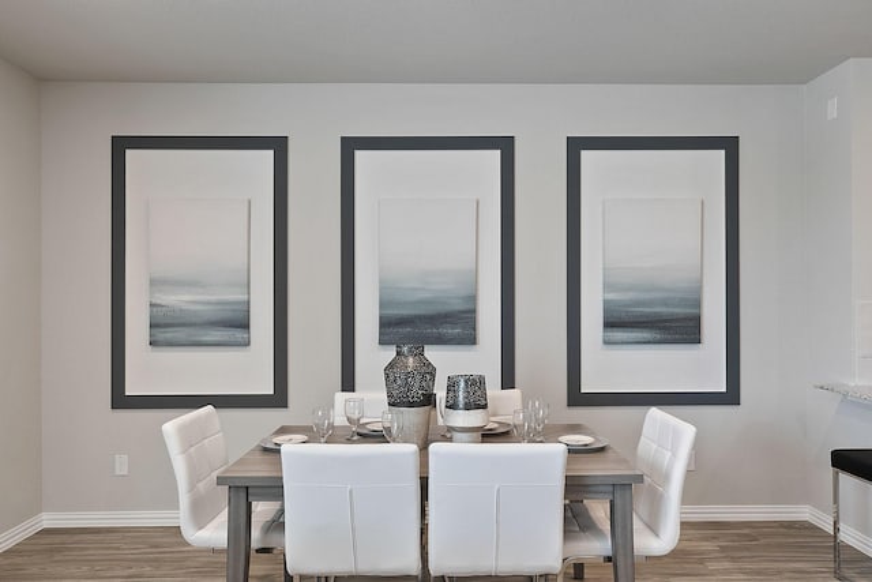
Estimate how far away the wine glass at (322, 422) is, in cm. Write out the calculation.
Opposite edges: (322, 406), (322, 442)
True size ≈ 14.1 cm
Size in the image = 442 - 406 = 36 px
Focal length ≈ 780 px
Distance from the camera = focal length × true size / size in the image = 780 × 14.1 / 36 = 305.5 cm
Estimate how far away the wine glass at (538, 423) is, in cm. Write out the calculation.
Opposite edges: (538, 399), (538, 442)
True size ≈ 17.1 cm
Size in the image = 442 - 399 = 43 px
Distance from the camera = focal length × true size / size in the image = 780 × 17.1 / 43 = 310.2 cm
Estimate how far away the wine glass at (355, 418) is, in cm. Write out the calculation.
Opposite edges: (353, 397), (353, 440)
True size ≈ 17.2 cm
Size in the image = 440 - 397 = 43 px
Distance from the camera = focal length × true size / size in the image = 780 × 17.2 / 43 = 312.0 cm
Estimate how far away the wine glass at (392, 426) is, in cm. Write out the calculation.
Opposite edges: (391, 409), (391, 442)
True size ≈ 12.6 cm
Size in the image = 442 - 409 = 33 px
Distance from the camera = focal length × true size / size in the image = 780 × 12.6 / 33 = 297.8 cm
